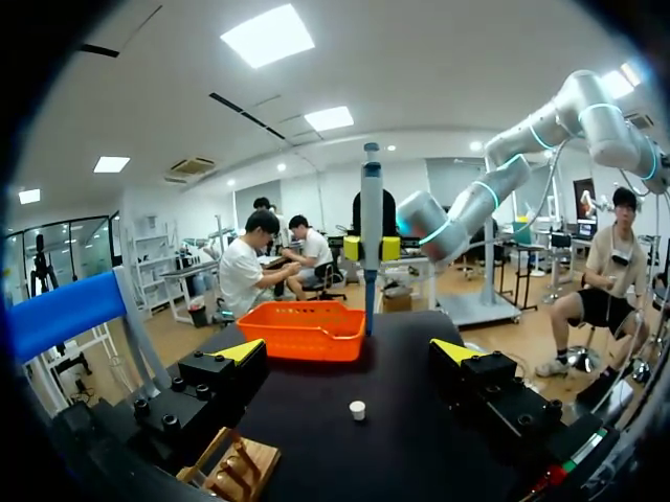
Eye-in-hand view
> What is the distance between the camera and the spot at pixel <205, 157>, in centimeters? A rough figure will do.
Roughly 304 centimeters from the viewpoint.
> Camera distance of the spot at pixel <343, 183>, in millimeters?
The spot at pixel <343, 183> sits about 5137 millimeters away.
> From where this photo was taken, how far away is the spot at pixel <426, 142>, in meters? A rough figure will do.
Maybe 3.61 meters.
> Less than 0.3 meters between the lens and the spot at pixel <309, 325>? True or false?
False
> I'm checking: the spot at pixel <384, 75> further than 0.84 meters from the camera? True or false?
True
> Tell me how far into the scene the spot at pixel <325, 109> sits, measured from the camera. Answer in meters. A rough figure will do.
Maybe 2.42 meters.
